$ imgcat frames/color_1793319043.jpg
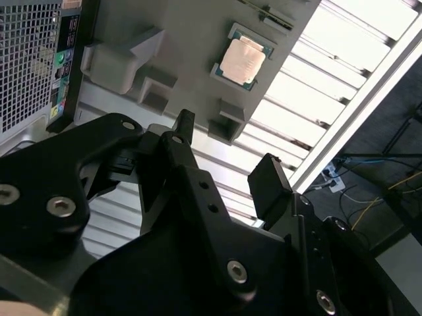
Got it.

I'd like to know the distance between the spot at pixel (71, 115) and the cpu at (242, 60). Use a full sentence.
The 3D distance between the spot at pixel (71, 115) and the cpu at (242, 60) comes to 0.235 m.

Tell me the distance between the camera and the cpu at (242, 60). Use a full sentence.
The camera is separated from the cpu at (242, 60) by 0.298 m.

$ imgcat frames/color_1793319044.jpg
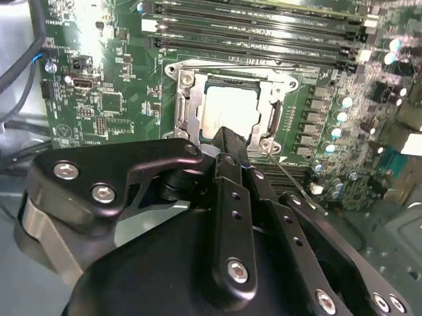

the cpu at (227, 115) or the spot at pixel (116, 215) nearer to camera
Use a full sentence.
Checking the cpu at (227, 115) against the spot at pixel (116, 215), the one with less depth is the spot at pixel (116, 215).

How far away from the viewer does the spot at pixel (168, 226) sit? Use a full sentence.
Judging by eye, the spot at pixel (168, 226) is 0.076 m from the camera.

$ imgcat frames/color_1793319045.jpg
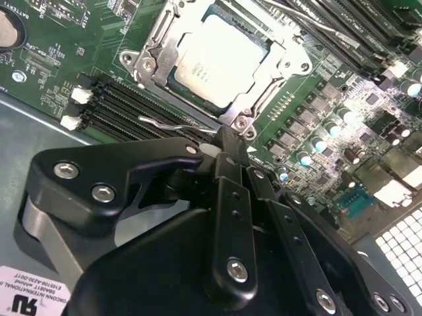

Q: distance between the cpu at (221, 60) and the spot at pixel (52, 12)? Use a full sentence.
From the cpu at (221, 60) to the spot at pixel (52, 12) it is 0.100 m.

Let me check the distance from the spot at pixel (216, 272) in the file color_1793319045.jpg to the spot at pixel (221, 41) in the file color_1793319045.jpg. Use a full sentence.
A string stretched from the spot at pixel (216, 272) in the file color_1793319045.jpg to the spot at pixel (221, 41) in the file color_1793319045.jpg would measure 0.127 m.

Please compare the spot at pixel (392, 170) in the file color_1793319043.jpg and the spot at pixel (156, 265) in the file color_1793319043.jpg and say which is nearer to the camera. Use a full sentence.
In the depth comparison of the spot at pixel (392, 170) in the file color_1793319043.jpg and the spot at pixel (156, 265) in the file color_1793319043.jpg, the closer one is the spot at pixel (156, 265) in the file color_1793319043.jpg.

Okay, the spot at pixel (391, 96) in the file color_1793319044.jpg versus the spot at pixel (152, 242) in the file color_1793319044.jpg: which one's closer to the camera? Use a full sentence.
The spot at pixel (391, 96) in the file color_1793319044.jpg and the spot at pixel (152, 242) in the file color_1793319044.jpg differ in depth, and the closer of them is the spot at pixel (152, 242) in the file color_1793319044.jpg.

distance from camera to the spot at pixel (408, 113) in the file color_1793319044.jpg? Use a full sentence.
The range from the camera to the spot at pixel (408, 113) in the file color_1793319044.jpg is 0.209 m.

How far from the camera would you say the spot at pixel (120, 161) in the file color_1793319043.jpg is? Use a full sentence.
The depth of the spot at pixel (120, 161) in the file color_1793319043.jpg is 0.101 m.

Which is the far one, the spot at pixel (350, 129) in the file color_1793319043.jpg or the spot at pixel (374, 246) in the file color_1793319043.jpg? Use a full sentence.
Between the spot at pixel (350, 129) in the file color_1793319043.jpg and the spot at pixel (374, 246) in the file color_1793319043.jpg, the object deeper in the scene is the spot at pixel (374, 246) in the file color_1793319043.jpg.

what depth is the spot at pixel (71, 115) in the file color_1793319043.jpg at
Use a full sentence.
Relative to the camera, the spot at pixel (71, 115) in the file color_1793319043.jpg sits at a depth of 0.347 m.

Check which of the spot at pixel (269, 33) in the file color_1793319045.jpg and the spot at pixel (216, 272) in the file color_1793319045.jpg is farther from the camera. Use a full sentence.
Comparing the spot at pixel (269, 33) in the file color_1793319045.jpg with the spot at pixel (216, 272) in the file color_1793319045.jpg, the object at greater depth is the spot at pixel (269, 33) in the file color_1793319045.jpg.

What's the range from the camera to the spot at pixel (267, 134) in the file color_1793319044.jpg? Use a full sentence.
The depth of the spot at pixel (267, 134) in the file color_1793319044.jpg is 0.223 m.

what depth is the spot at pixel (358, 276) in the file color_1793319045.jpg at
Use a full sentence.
The spot at pixel (358, 276) in the file color_1793319045.jpg is at a depth of 0.084 m.

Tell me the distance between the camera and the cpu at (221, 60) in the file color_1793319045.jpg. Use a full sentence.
The cpu at (221, 60) in the file color_1793319045.jpg is at a depth of 0.153 m.

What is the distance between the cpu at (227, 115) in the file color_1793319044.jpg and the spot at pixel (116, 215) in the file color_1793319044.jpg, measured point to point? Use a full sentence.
The real-world distance between the cpu at (227, 115) in the file color_1793319044.jpg and the spot at pixel (116, 215) in the file color_1793319044.jpg is approximately 0.151 m.

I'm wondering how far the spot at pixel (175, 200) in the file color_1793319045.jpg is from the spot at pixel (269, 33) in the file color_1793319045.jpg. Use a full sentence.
The direct distance between the spot at pixel (269, 33) in the file color_1793319045.jpg and the spot at pixel (175, 200) in the file color_1793319045.jpg works out to 0.111 m.

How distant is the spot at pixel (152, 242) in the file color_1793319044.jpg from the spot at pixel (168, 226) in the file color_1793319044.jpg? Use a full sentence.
The actual distance between the spot at pixel (168, 226) in the file color_1793319044.jpg and the spot at pixel (152, 242) in the file color_1793319044.jpg is close to 0.009 m.

